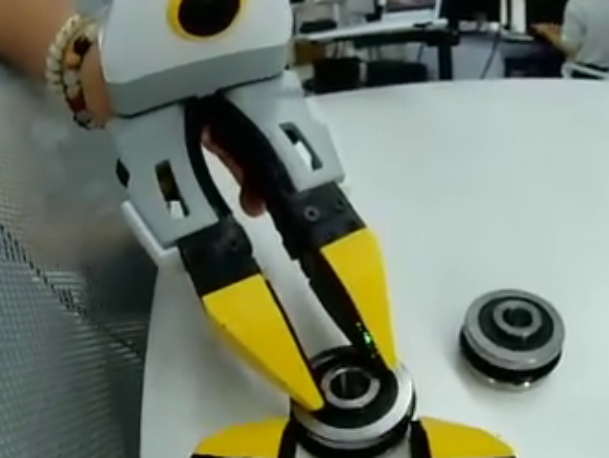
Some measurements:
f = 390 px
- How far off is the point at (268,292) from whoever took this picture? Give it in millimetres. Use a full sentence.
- From where the picture was taken, the point at (268,292) is about 118 mm away.
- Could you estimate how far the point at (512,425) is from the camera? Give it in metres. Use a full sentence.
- Relative to the camera, the point at (512,425) sits at a depth of 0.114 m.
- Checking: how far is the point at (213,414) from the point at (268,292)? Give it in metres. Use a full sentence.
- Measured point to point, the point at (213,414) and the point at (268,292) are 0.063 m apart.
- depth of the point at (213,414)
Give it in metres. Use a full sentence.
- In this image, the depth of the point at (213,414) is roughly 0.139 m.
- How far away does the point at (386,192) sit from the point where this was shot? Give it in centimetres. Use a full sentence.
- In camera coordinates, the point at (386,192) has a depth of 28.1 cm.
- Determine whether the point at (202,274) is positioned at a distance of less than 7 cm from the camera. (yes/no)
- no
